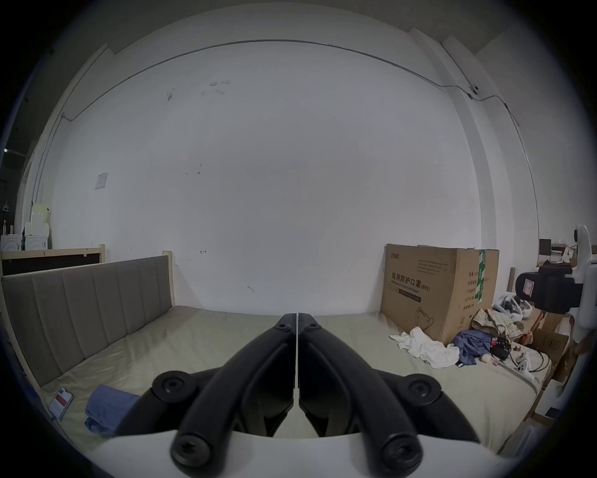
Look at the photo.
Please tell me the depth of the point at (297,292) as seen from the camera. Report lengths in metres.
1.114 m
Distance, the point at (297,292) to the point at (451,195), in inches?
63.8 in
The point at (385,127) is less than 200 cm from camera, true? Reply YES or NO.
YES
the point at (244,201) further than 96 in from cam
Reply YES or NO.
NO
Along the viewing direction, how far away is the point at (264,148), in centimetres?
109.7 cm
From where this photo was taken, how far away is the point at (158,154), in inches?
39.9 in
